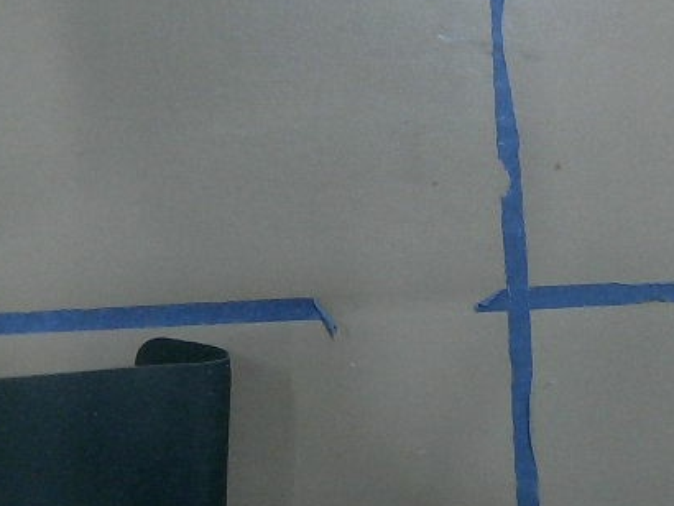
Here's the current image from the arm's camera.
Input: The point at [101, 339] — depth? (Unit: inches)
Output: 13.7 inches
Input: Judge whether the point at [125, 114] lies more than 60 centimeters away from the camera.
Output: no
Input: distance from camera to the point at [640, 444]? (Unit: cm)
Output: 32.8 centimeters
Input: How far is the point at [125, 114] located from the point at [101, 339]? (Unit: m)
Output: 0.102 meters
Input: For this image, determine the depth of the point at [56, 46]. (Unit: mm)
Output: 350 millimeters
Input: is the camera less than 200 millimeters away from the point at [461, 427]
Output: no
